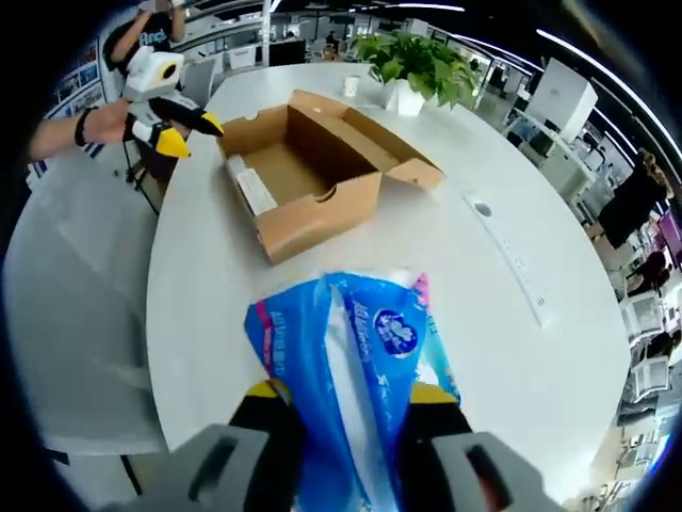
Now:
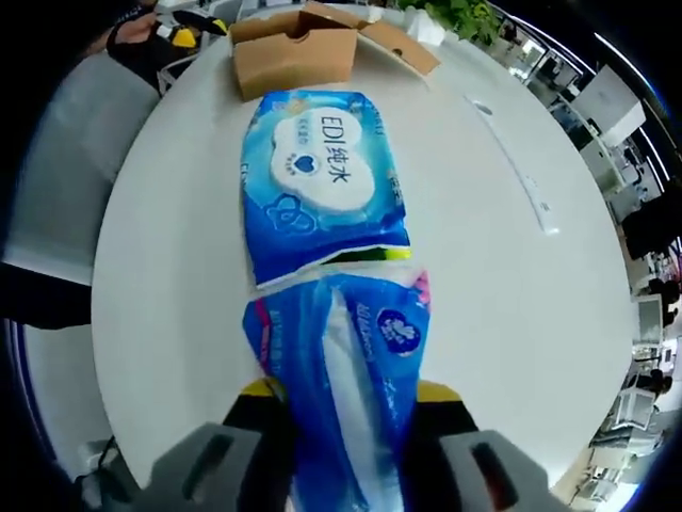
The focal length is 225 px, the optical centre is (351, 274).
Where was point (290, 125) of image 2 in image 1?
hidden
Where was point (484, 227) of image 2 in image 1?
[500, 358]
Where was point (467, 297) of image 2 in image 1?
[492, 414]
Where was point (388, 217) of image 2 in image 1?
hidden
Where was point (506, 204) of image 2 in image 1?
[514, 324]
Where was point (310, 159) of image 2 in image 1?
hidden
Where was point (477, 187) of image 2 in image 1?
[493, 322]
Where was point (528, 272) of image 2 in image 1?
[530, 372]
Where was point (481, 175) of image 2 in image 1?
[494, 307]
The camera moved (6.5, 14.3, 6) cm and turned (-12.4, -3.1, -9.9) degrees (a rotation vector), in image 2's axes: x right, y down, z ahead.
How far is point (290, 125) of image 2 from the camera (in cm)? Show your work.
In image 1: hidden, so can't triangulate
Depth: about 14.6 cm
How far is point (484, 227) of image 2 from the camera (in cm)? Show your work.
In image 1: (500, 358)
Lens distortion: too large to triangulate
Depth: about 19.5 cm
